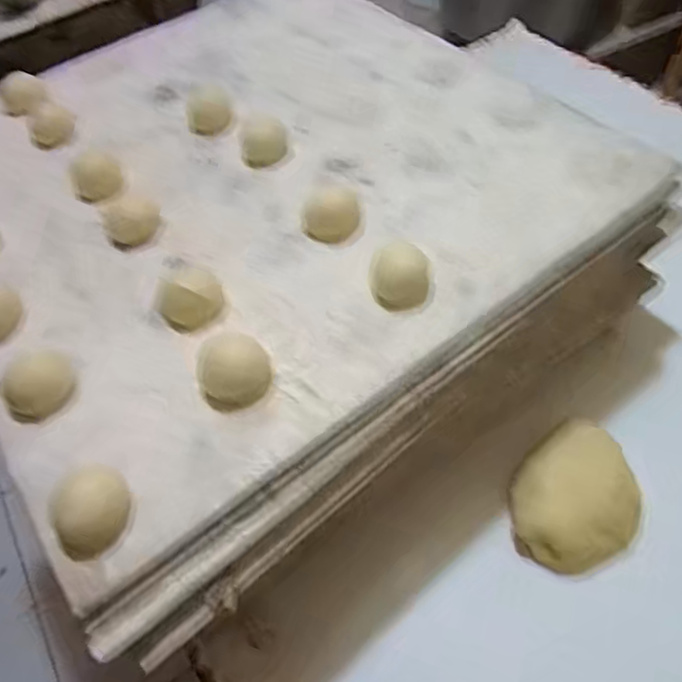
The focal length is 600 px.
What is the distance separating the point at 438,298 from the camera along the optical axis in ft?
1.517

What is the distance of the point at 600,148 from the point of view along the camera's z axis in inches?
21.84

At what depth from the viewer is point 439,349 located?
17.39 inches

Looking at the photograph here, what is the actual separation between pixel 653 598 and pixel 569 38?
1.773 metres

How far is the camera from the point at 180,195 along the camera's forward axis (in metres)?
0.541

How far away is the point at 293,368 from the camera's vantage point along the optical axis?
1.420ft

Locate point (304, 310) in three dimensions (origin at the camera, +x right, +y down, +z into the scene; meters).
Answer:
(-0.029, -0.024, 0.463)

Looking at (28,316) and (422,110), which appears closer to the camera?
(28,316)

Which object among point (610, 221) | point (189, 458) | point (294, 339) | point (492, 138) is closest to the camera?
point (189, 458)

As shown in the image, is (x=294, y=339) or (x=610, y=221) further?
(x=610, y=221)

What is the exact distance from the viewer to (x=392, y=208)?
20.48 inches

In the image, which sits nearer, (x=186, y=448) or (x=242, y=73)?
(x=186, y=448)

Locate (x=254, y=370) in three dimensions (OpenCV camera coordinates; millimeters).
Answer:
(-60, 20, 411)

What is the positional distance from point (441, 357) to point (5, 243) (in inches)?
15.57

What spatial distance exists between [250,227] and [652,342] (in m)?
0.497

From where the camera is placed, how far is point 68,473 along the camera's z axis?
1.279 feet

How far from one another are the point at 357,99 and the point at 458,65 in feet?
0.400

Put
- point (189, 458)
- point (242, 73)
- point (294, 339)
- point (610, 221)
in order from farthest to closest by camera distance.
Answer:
point (242, 73), point (610, 221), point (294, 339), point (189, 458)

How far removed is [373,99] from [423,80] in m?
0.062

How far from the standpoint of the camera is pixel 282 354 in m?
0.438

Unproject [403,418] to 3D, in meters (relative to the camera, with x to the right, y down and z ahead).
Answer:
(0.044, 0.055, 0.440)

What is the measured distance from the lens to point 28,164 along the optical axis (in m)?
0.575

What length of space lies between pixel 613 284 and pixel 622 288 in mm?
23
